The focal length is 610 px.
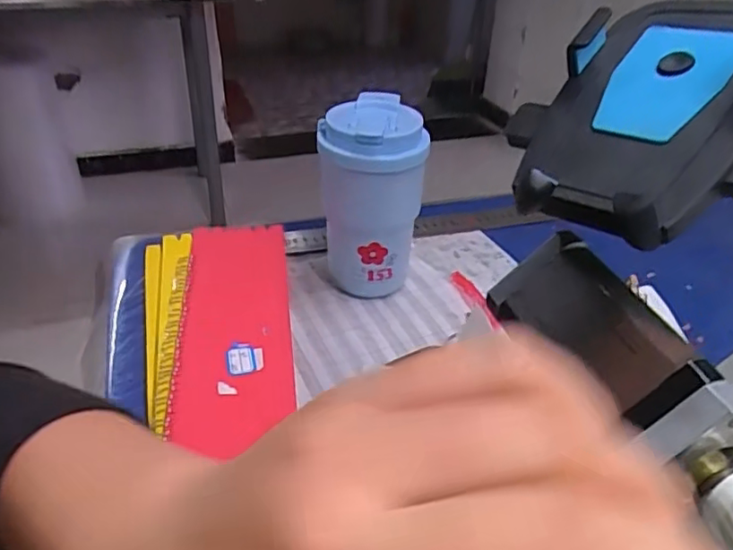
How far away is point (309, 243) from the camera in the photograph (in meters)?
0.590

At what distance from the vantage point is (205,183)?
6.683ft

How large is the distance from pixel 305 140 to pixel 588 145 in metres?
1.961

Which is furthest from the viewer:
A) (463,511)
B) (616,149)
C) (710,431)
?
(616,149)

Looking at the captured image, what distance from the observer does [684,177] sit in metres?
0.192

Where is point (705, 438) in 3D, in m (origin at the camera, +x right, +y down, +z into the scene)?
(0.088, 0.042, 0.157)

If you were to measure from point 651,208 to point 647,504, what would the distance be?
0.094 metres

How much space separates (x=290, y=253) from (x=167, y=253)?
11.4cm

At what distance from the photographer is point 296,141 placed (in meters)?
2.096

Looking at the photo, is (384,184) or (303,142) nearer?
(384,184)

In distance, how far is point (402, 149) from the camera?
454mm

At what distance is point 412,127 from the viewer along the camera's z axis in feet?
1.509

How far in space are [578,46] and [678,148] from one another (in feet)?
0.179

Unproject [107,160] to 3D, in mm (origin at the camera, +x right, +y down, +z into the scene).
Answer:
(-849, -375, 1987)

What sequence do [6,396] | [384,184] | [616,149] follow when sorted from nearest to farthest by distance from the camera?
[616,149]
[6,396]
[384,184]

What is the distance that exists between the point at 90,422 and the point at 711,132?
241 millimetres

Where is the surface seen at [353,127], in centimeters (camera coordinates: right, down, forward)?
(-1.0, -11.2, 46.0)

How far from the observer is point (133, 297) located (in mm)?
509

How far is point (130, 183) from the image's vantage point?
2098 millimetres

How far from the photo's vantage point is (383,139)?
442mm

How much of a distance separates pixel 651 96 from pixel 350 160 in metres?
0.255

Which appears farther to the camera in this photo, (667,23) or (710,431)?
(667,23)

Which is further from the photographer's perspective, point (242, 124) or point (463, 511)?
point (242, 124)
